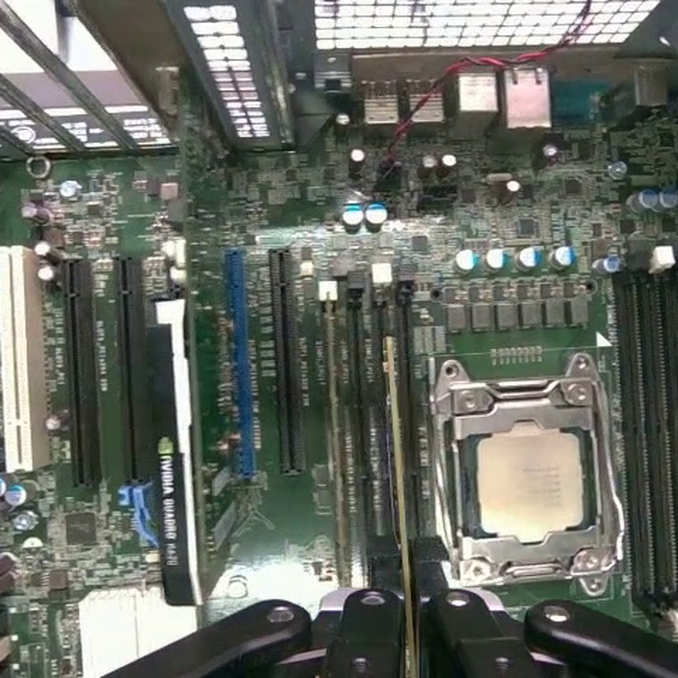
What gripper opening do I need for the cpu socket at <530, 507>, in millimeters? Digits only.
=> 77
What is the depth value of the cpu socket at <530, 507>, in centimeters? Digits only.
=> 22.8
